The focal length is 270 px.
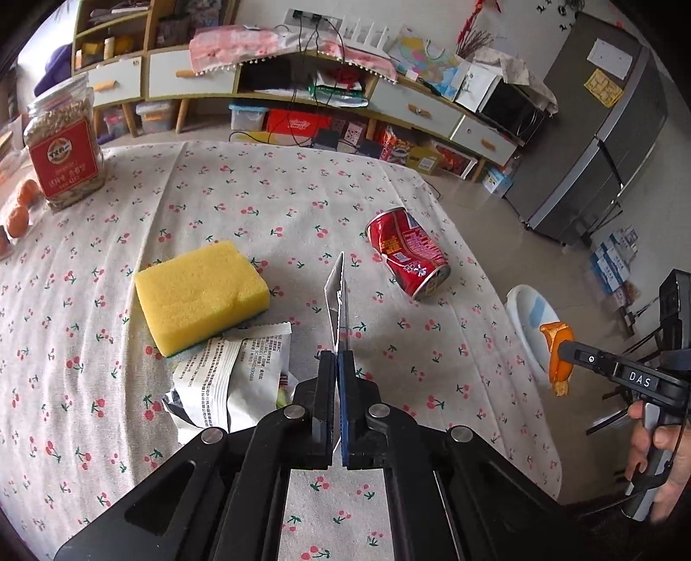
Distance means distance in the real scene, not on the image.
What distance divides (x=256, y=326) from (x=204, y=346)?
41 millimetres

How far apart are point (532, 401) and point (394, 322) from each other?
0.21 metres

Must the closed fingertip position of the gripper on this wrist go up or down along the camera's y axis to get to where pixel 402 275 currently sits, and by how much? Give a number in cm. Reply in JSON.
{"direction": "up", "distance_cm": 4.9}

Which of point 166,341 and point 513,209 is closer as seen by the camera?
point 166,341

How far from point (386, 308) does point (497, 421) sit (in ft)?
0.53

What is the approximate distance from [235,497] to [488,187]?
1.95 m

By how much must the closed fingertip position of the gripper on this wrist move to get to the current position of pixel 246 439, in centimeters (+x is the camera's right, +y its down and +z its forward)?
(-2.9, 1.2, -6.0)

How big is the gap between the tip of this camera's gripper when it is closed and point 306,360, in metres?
0.06

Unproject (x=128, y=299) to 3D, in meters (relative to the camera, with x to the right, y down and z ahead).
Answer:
(-0.161, 0.007, 0.158)

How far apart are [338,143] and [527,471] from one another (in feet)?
3.37

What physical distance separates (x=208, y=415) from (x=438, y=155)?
1410mm

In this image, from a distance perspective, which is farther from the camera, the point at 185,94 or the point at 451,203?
the point at 451,203

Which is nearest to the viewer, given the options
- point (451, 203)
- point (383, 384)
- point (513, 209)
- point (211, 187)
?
point (383, 384)

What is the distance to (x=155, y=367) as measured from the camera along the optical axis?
0.479ft

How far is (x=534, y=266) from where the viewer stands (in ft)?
3.81

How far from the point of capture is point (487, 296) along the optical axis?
30.4 centimetres

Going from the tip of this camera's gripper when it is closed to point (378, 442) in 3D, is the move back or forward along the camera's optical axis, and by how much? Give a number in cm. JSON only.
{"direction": "back", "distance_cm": 5.9}

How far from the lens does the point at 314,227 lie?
0.27 metres

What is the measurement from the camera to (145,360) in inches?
5.67

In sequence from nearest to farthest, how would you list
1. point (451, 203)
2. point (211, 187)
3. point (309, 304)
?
point (309, 304) → point (211, 187) → point (451, 203)

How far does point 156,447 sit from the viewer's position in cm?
11.7

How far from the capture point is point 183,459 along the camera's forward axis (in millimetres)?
53

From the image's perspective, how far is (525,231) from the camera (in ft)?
4.58

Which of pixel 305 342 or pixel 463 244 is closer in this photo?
pixel 305 342

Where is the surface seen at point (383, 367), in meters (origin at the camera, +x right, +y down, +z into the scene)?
(0.036, 0.061, 0.203)

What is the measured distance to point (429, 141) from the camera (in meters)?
1.22

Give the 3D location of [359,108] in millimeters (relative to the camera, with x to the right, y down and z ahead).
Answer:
(92, -772, 921)
